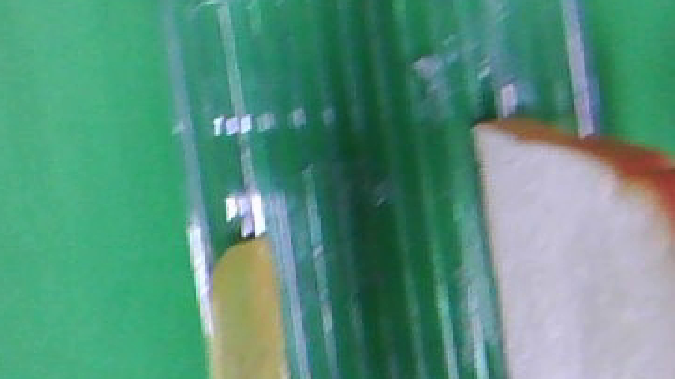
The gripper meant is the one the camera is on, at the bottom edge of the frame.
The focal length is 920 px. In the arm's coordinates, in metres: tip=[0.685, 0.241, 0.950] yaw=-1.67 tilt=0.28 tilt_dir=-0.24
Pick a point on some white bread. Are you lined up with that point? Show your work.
White bread: pixel (612, 239)
Spot straight below the gripper: (277, 170)
Error right in the picture ~ 0.086 m
Error up in the picture ~ -0.006 m
Picture right, in the arm's axes = (cos(yaw), sin(yaw)) = (cos(-1.67), sin(-1.67)) = (-0.099, -0.995)
Picture up, in the arm's axes = (-sin(yaw), cos(yaw)) = (0.995, -0.099)
Move = error right * picture right + error up * picture up = 0.086 * (-0.099, -0.995) + (-0.006) * (0.995, -0.099) = (-0.014, -0.085) m
Target = tip + move = (0.685, 0.241) + (-0.014, -0.085) = (0.671, 0.156) m
Distance to move = sqrt((-0.014)**2 + (-0.085)**2) = 0.086 m
Lined up (within 0.02 m)? 0.086 >= 0.02, so no
